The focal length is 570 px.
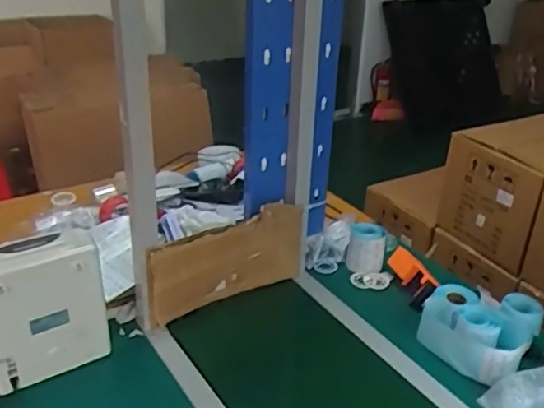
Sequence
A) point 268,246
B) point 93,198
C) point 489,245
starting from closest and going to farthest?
1. point 268,246
2. point 93,198
3. point 489,245

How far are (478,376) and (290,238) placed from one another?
451 millimetres

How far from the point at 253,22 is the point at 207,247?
434 millimetres

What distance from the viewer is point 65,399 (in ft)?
3.223

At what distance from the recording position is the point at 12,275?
2.988ft

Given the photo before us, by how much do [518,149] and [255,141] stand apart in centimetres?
97.8

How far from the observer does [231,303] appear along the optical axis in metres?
1.316

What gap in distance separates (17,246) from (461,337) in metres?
0.806

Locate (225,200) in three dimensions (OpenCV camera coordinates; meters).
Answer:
(-0.114, -0.009, 1.428)

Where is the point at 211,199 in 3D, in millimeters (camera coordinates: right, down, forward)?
(-150, -11, 1433)

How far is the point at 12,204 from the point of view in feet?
5.198

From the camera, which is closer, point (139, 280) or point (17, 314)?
point (17, 314)

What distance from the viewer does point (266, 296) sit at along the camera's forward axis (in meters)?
1.304

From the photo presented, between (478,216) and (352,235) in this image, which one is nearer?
(352,235)

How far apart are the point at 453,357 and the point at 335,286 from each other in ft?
1.079

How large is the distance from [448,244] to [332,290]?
795 millimetres

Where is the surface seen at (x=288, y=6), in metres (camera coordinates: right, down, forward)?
(0.030, -0.350, 1.005)

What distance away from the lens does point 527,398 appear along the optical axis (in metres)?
0.909

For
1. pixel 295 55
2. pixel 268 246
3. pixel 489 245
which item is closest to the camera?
pixel 295 55

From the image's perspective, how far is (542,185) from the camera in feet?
5.160

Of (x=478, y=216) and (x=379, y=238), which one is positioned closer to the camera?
(x=379, y=238)

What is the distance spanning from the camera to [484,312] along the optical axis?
3.551 feet

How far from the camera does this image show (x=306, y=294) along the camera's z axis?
130.7cm
